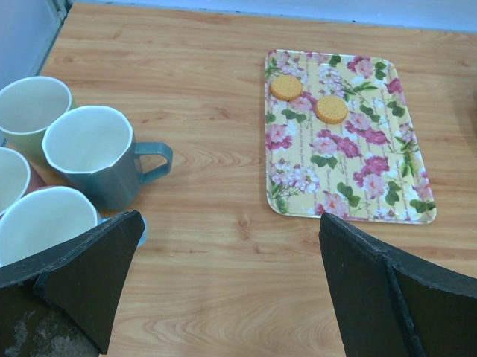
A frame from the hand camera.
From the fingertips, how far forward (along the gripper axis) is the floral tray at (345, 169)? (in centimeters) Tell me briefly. 20.5 centimeters forward.
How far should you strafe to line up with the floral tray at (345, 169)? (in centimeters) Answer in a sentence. It comes to 15.7 centimeters to the right.
